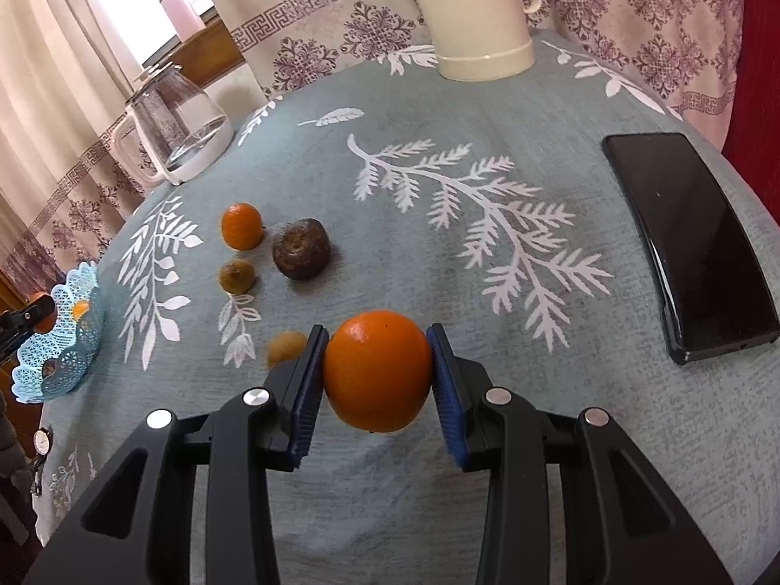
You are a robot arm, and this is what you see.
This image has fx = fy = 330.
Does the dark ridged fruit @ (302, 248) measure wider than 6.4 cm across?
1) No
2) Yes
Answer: 1) No
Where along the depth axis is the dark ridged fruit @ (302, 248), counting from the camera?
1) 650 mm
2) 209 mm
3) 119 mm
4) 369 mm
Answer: 2) 209 mm
